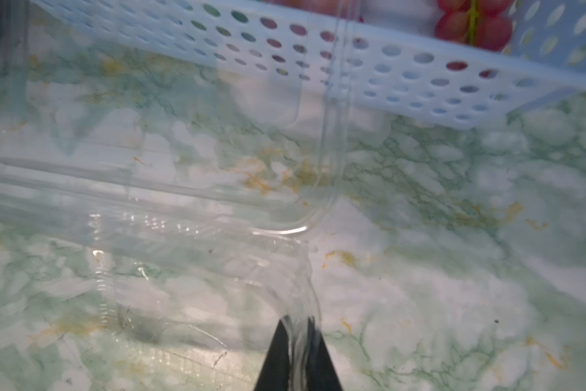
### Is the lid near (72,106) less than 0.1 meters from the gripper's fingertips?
no

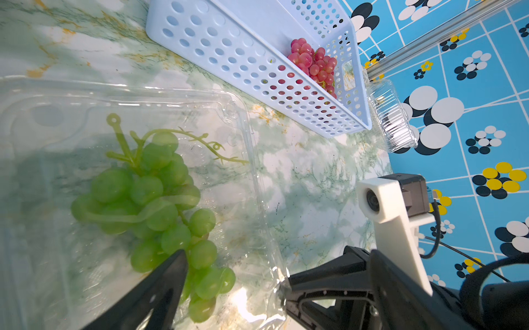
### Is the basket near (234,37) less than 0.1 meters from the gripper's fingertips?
no

